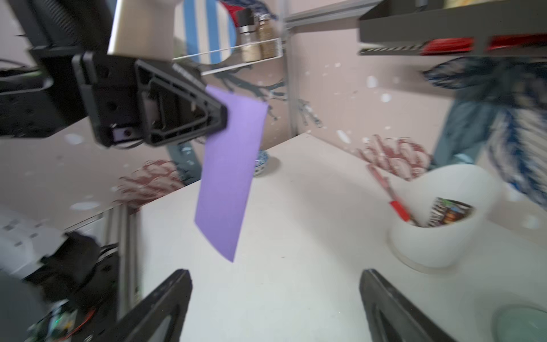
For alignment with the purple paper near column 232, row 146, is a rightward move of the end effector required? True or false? False
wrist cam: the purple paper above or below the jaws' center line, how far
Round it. 4 cm up
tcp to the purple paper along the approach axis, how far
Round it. 7 cm
